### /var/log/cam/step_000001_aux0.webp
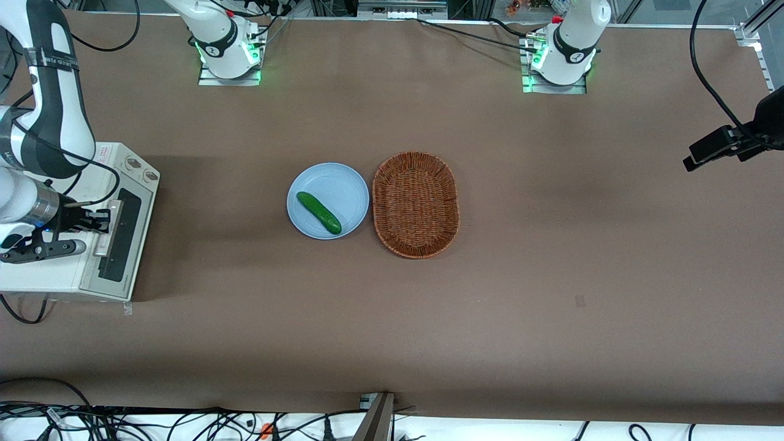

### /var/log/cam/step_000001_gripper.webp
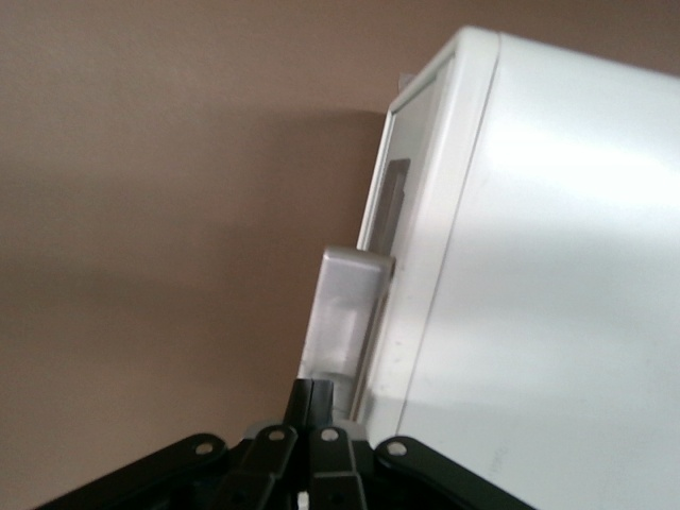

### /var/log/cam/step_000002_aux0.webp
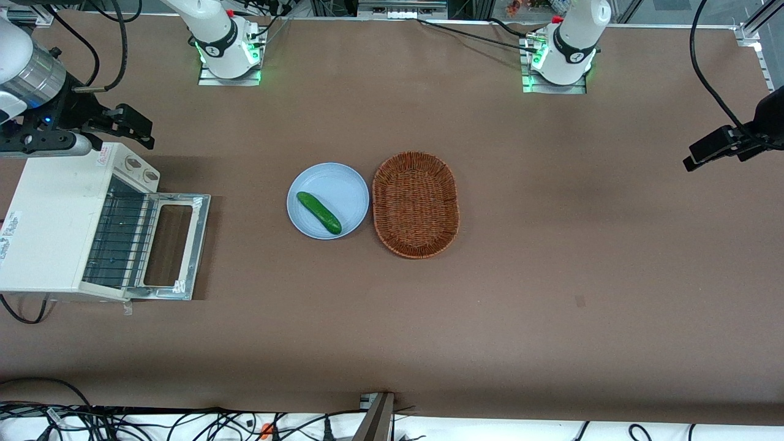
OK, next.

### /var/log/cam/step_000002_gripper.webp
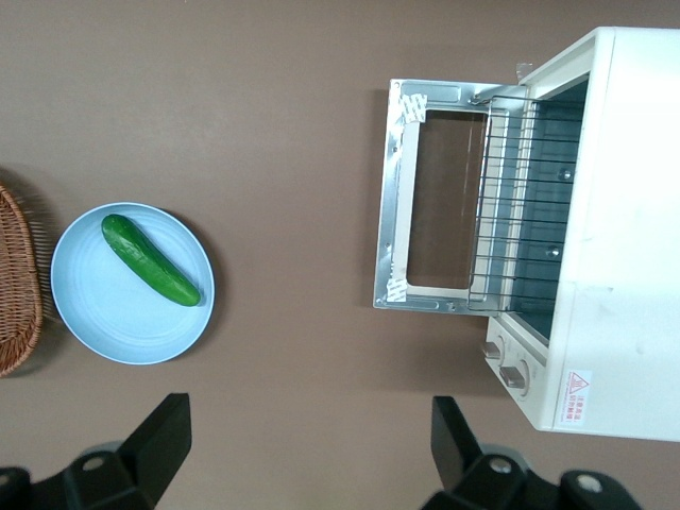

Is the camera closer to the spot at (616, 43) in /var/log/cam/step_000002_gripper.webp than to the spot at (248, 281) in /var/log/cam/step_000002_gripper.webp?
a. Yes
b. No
a
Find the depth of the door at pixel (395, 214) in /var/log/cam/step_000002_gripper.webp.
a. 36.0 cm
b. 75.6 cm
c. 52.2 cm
c
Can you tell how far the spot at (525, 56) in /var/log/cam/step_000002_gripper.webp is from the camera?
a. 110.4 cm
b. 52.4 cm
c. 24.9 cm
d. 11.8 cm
b
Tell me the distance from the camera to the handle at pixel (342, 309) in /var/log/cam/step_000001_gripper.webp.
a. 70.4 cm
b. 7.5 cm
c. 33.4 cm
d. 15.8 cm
d
